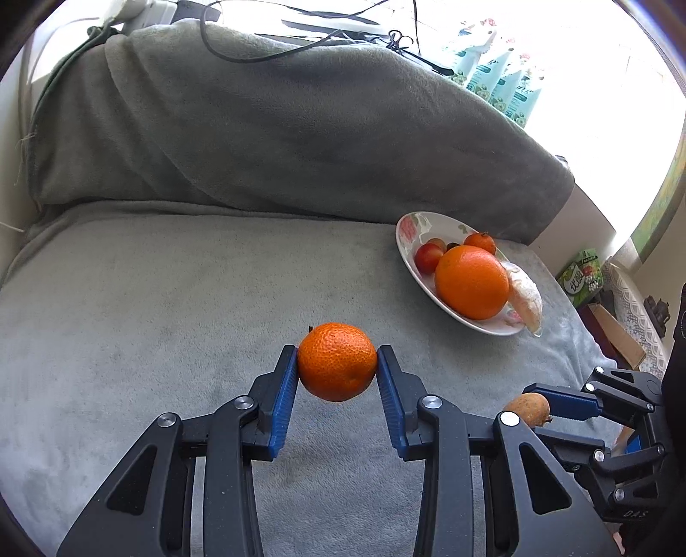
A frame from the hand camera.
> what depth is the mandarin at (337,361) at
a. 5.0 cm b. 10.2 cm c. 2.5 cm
b
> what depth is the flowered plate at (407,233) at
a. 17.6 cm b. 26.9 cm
b
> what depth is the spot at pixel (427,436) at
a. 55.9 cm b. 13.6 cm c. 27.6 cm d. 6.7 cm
d
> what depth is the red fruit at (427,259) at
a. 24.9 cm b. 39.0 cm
a
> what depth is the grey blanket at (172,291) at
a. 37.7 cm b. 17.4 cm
b
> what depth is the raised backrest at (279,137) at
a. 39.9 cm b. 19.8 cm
b
